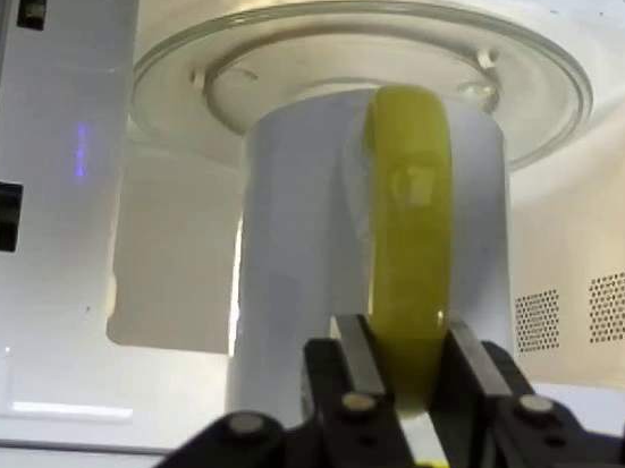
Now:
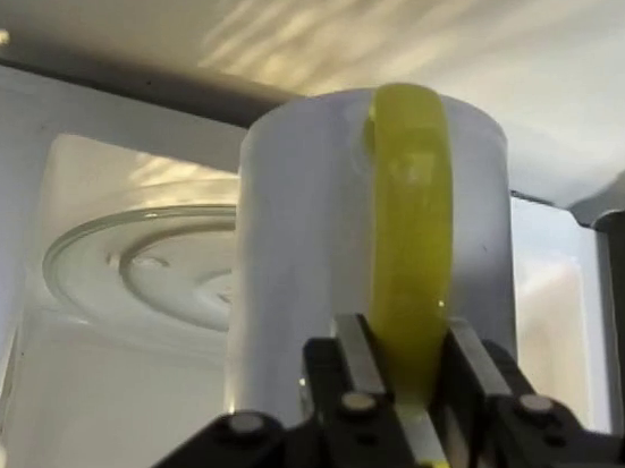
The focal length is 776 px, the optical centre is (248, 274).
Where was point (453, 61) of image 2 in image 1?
out of view
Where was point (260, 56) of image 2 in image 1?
out of view
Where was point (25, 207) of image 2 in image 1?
[127, 12]
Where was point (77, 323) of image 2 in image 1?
[155, 153]
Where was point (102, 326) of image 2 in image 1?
[180, 155]
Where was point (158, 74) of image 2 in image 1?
out of view
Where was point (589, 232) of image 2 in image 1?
out of view
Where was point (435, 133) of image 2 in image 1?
moved
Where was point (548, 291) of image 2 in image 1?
out of view
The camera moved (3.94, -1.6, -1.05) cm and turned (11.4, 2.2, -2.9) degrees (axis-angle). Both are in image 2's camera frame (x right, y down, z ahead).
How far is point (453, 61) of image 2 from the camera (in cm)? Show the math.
Match in image 1: out of view, so can't triangulate
Depth ≈ 34.6 cm
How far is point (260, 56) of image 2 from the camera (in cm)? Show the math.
Match in image 1: out of view, so can't triangulate
Depth ≈ 35.5 cm
